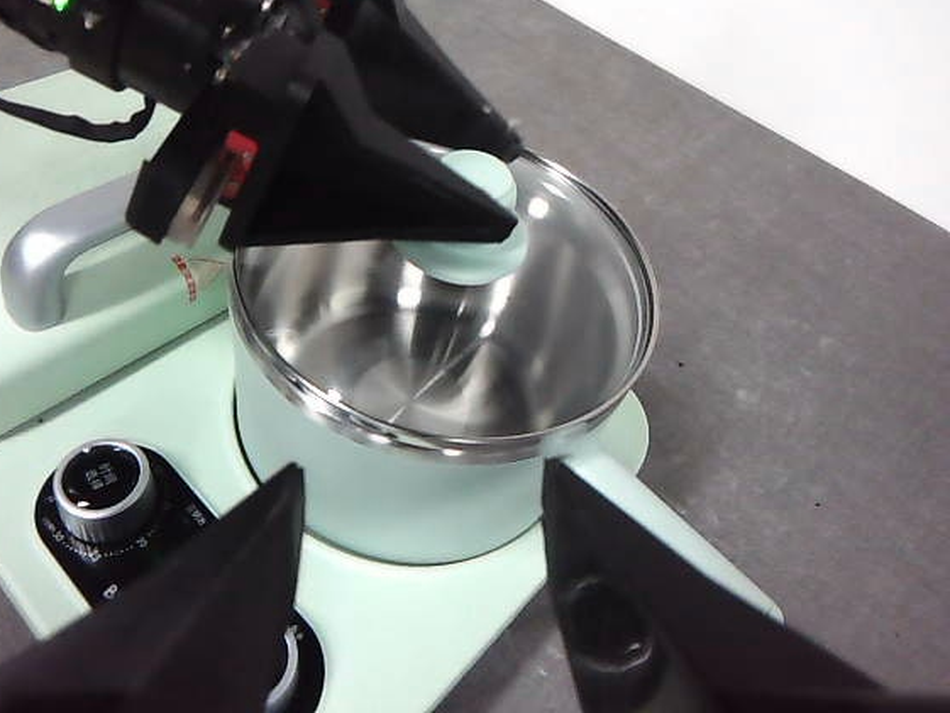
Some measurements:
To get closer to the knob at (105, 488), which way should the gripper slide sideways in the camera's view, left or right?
left

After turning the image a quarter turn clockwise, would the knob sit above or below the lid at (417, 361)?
above

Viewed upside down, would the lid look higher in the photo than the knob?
no

